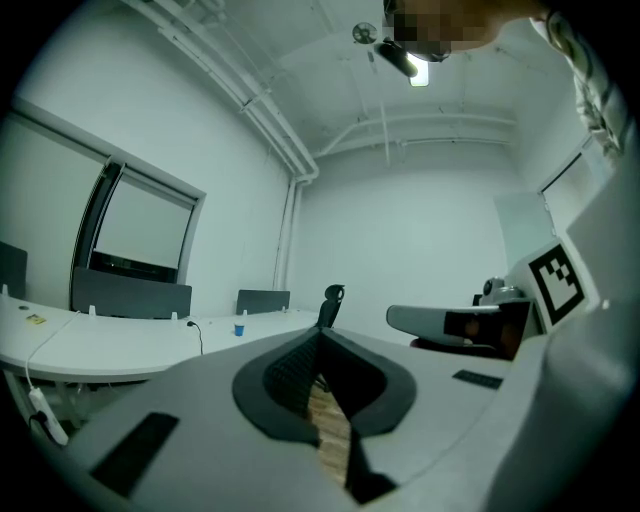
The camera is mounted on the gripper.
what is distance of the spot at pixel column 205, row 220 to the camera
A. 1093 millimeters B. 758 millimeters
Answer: A.
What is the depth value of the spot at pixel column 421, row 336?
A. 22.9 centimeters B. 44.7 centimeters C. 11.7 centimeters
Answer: C.
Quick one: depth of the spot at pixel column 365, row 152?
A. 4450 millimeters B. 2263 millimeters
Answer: B.
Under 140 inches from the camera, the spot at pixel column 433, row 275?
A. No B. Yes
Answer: B.
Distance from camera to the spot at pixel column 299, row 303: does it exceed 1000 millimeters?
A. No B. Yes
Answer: B.
